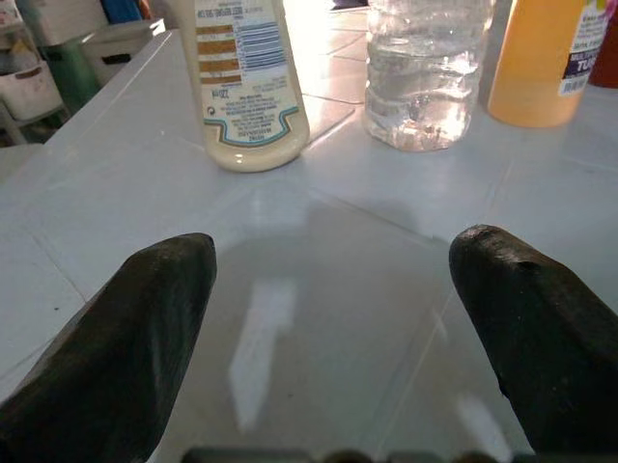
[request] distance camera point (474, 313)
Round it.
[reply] 4 inches
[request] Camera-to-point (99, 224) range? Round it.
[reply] 8 inches
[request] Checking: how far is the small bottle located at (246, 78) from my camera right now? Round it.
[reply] 7 inches
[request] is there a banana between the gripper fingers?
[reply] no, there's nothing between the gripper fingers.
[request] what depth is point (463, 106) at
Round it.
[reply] 8 inches
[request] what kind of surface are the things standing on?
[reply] they're on a smooth, shiny grey surface with some scratches or lines on it.
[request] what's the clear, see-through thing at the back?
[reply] it's a clear plastic bottle that looks like it has water in it.
